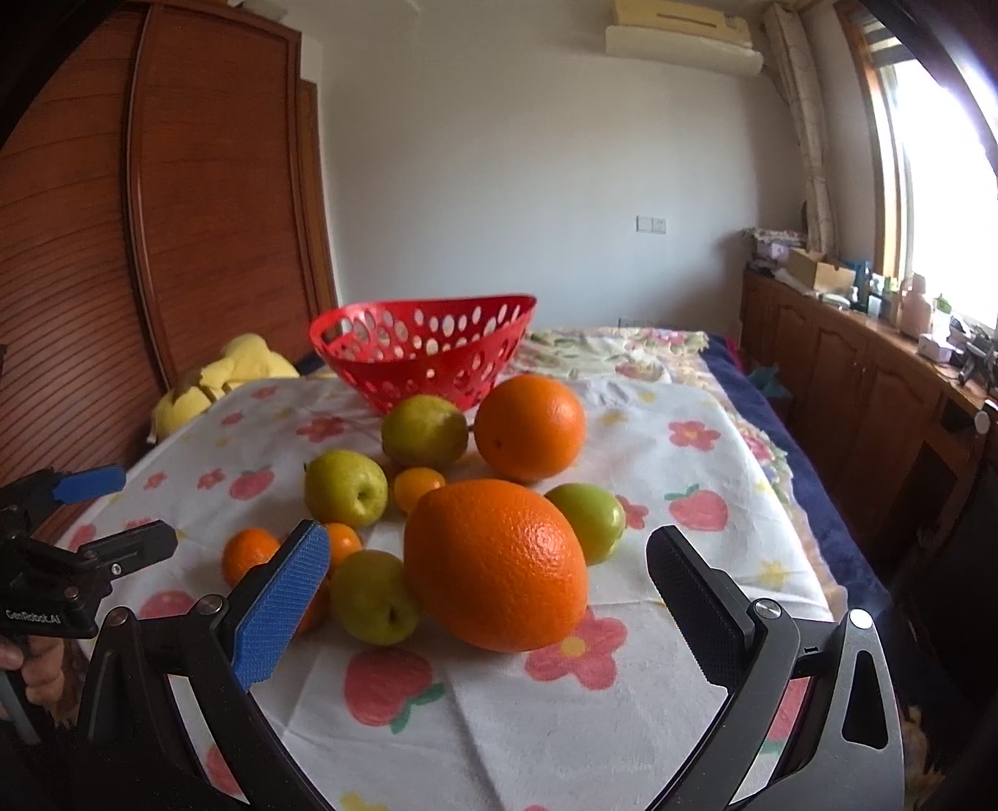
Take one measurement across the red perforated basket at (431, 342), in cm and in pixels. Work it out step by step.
True size ≈ 17.1 cm
Opposite edges: (326, 361), (514, 351)
Apparent size = √((514 - 326)² + (361 - 351)²) = 188 px
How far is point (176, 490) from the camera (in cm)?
29.1
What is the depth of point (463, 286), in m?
2.19
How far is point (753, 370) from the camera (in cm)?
150.8
